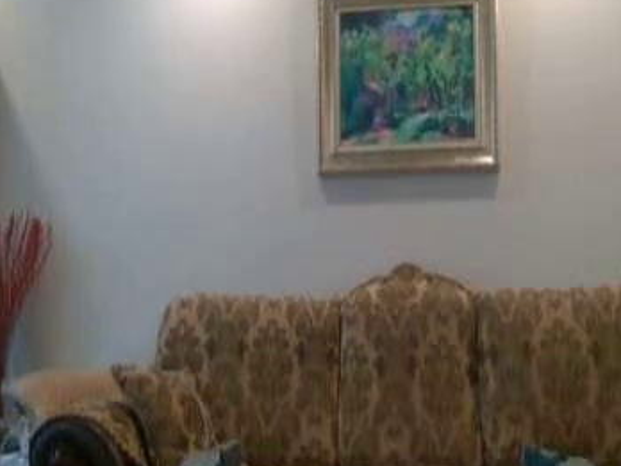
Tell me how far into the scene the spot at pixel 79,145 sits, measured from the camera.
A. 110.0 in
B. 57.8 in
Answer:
A
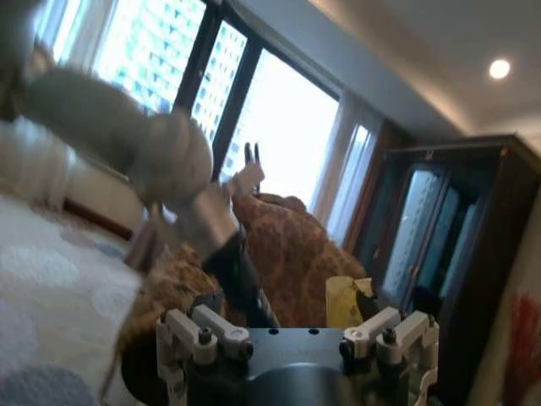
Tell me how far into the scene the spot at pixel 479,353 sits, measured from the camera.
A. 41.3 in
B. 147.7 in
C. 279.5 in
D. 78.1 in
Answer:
D
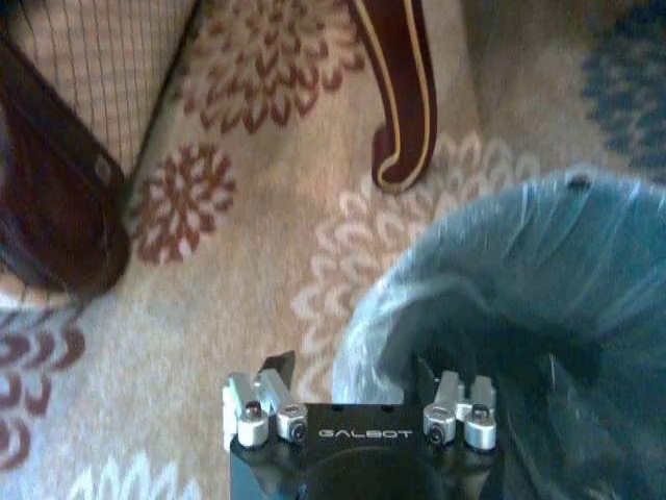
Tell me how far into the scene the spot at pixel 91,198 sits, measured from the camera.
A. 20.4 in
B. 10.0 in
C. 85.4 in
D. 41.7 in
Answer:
A
